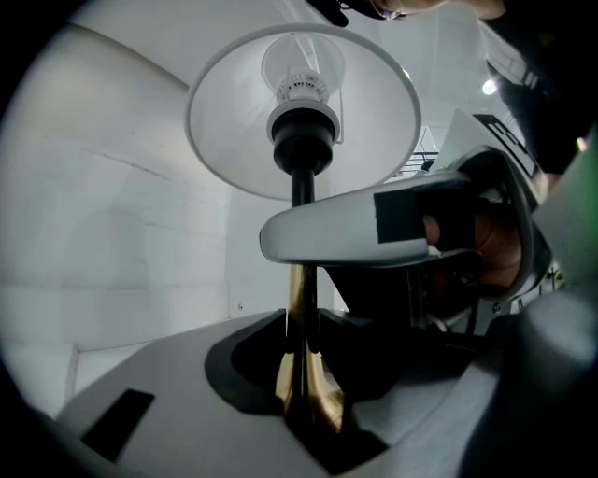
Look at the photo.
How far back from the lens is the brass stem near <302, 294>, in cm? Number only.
9.1
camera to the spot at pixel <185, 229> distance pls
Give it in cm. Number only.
21.9
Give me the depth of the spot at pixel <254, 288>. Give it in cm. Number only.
25.9
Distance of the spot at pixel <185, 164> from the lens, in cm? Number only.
21.2
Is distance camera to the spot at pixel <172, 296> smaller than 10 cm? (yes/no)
No
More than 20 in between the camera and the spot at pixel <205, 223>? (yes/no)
No
